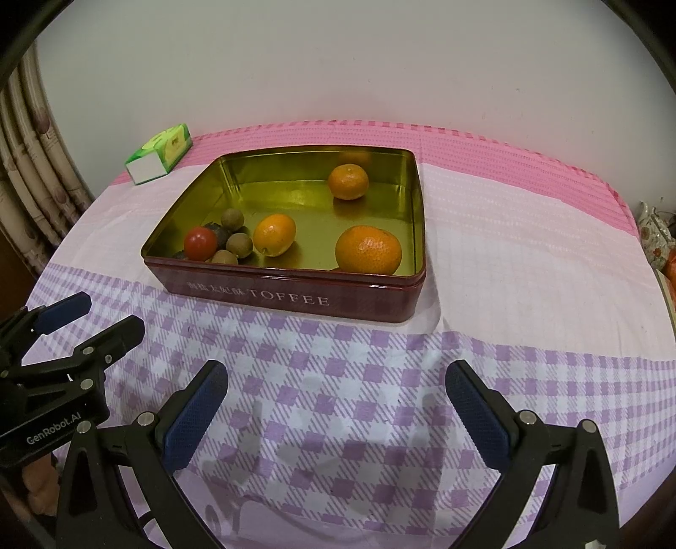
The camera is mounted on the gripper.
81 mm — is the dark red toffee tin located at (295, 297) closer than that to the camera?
no
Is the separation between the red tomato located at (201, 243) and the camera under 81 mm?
no
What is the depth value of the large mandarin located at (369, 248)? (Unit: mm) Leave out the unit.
150
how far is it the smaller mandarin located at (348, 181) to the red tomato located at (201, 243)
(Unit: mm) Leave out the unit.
154
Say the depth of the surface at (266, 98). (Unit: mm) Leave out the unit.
405
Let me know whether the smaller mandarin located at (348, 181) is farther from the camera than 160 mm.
yes
